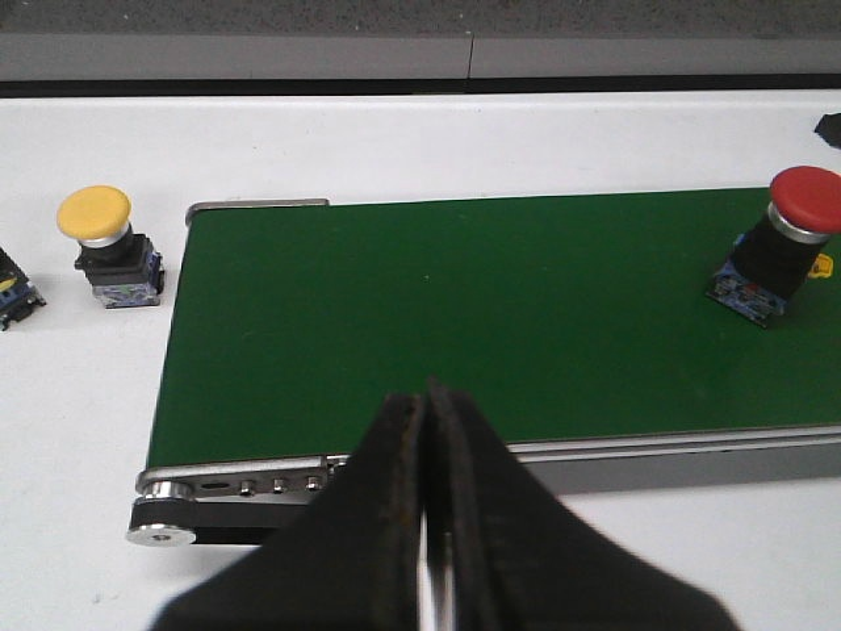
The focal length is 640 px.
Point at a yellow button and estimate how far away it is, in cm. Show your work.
Position in the image: (95, 213)
Endpoints: (58, 212), (129, 212)
Apparent span = 129 - 58 = 71 px
Real span: about 3.7 cm
Distance from the camera = focal length * real span / apparent span = 640 * 3.7 / 71 = 33.4 cm
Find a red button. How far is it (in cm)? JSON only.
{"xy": [804, 191], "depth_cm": 29.2}
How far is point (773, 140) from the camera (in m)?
0.52
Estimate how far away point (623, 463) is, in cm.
35.4
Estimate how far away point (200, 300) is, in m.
0.33
